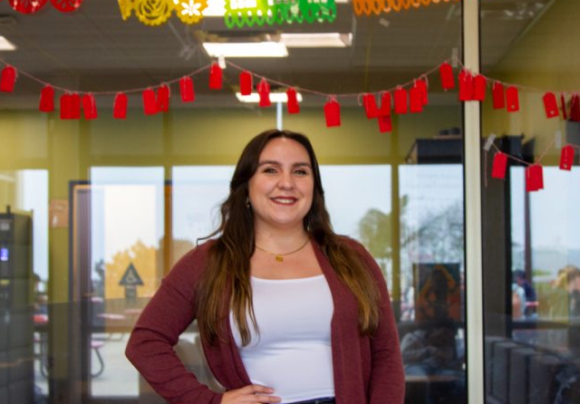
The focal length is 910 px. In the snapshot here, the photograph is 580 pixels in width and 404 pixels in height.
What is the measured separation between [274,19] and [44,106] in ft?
3.22

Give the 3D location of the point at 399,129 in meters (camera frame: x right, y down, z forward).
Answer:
(0.45, -0.30, 3.74)

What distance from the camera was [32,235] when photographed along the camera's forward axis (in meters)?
3.82

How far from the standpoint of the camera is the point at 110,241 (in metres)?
4.02

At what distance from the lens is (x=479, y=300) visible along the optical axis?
3.28 meters

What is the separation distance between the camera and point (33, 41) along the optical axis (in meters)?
3.69

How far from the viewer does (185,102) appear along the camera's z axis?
12.3 feet

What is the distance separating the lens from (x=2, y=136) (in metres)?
3.68

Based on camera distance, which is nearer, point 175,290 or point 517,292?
point 175,290

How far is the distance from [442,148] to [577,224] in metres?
0.62

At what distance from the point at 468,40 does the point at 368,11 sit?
389 millimetres

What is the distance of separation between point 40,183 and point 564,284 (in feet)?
7.14

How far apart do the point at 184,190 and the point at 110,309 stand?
0.61m

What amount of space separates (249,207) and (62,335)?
5.73 feet

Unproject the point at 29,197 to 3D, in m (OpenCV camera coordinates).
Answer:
(-1.09, -0.02, 3.82)

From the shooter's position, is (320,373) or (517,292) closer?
(320,373)

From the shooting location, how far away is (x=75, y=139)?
384cm

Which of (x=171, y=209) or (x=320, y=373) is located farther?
(x=171, y=209)

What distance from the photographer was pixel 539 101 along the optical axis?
11.4ft

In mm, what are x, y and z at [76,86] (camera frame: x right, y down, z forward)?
(-860, -466, 3661)

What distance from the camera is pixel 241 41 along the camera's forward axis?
3.63 meters
